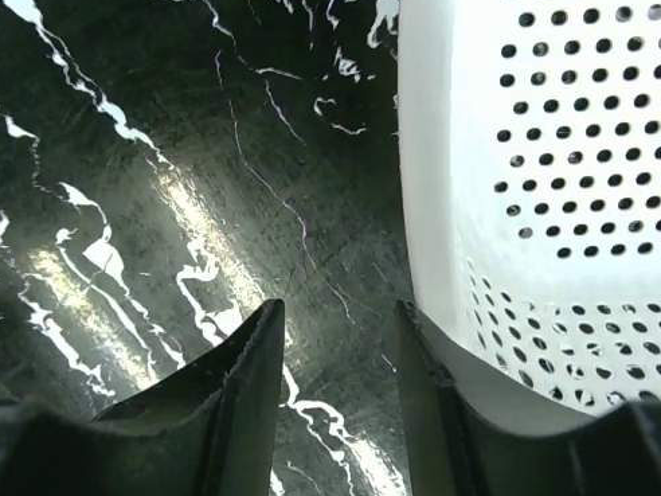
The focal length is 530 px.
> Could you tell me how far apart the spot at <355, 174> and the spot at <241, 15> really are?
about 0.075 m
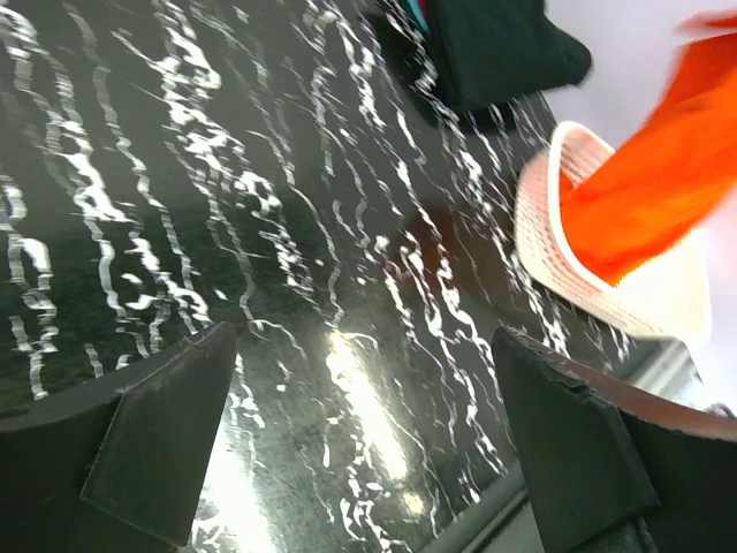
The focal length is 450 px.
> Could you tell me how far apart the spot at <654, 332> and the spot at <629, 484> really are?
about 0.666 m
